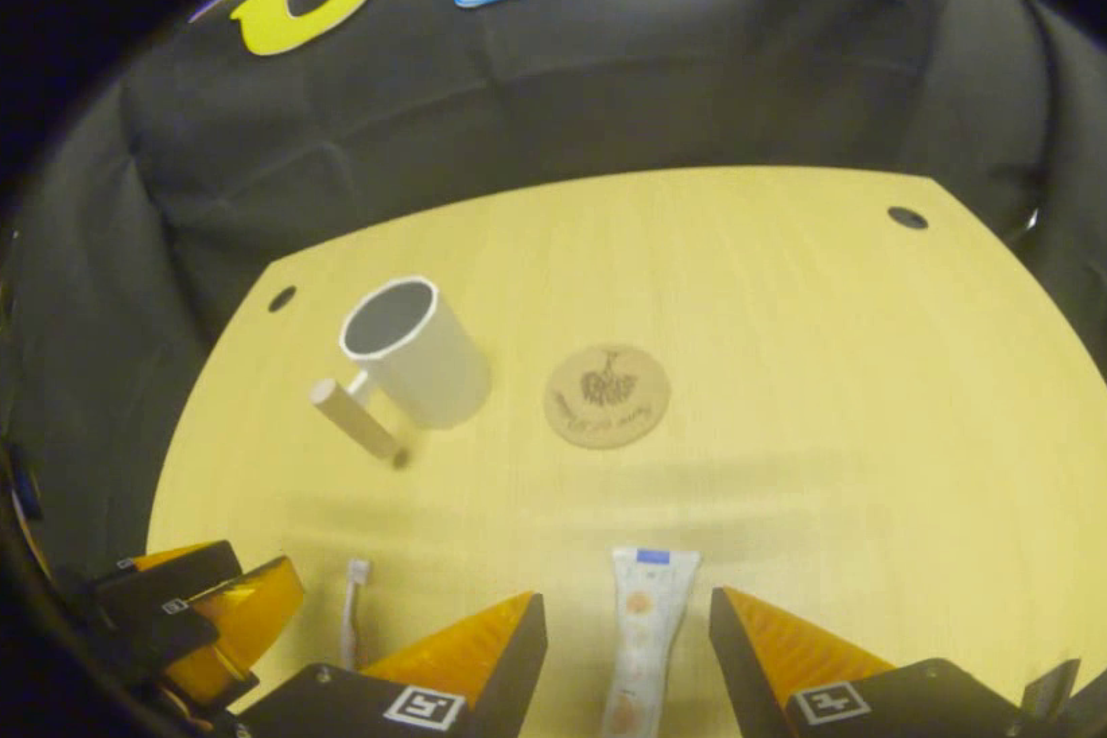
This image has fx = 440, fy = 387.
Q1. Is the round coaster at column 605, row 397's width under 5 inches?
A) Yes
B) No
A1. A

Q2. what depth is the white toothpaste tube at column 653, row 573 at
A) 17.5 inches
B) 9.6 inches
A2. B

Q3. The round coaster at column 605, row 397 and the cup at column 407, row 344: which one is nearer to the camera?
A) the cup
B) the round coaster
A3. A

